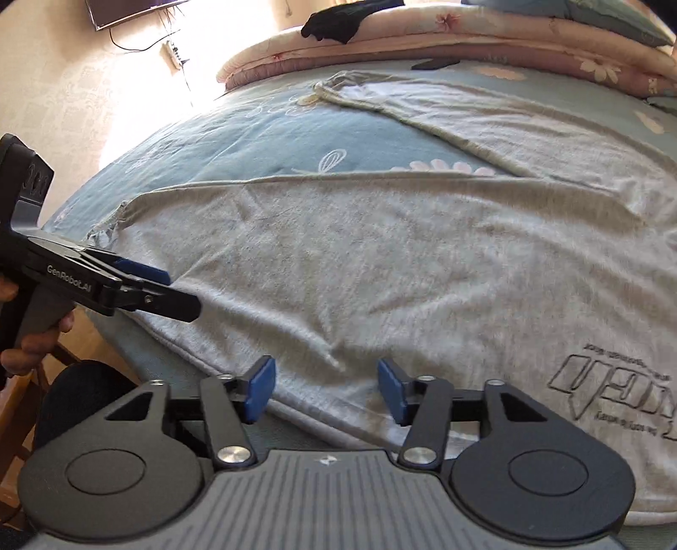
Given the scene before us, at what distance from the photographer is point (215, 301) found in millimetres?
232

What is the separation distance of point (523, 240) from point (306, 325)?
0.165 metres

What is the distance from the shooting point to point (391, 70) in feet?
2.195

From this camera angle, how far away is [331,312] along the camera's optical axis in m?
0.202

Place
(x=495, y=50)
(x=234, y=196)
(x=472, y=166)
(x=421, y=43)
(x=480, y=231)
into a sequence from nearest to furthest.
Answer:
(x=480, y=231), (x=472, y=166), (x=234, y=196), (x=495, y=50), (x=421, y=43)

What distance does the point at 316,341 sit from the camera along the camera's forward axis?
0.622ft

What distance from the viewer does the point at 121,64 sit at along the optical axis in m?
1.054

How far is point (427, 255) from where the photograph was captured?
0.215m

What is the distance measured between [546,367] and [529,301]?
0.044 metres

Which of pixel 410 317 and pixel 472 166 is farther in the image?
pixel 472 166

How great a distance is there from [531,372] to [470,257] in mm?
92

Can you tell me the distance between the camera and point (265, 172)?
1.196 ft

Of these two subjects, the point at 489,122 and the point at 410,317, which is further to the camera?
the point at 489,122

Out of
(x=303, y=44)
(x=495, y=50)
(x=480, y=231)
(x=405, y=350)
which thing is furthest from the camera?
(x=303, y=44)

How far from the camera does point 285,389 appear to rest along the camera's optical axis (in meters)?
0.173

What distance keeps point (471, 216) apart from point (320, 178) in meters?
0.156

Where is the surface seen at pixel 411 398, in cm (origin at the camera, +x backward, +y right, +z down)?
(-9.3, 2.6, 3.4)

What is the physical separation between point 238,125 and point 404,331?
0.589 meters

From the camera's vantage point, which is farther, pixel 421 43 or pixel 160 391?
pixel 421 43

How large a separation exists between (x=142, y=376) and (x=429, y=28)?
106.0 centimetres

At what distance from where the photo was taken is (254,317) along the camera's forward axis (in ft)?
0.699

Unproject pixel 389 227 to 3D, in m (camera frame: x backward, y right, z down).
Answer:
(-0.242, 0.048, -0.050)

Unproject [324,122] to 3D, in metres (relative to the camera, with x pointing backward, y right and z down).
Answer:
(-0.446, -0.004, -0.265)
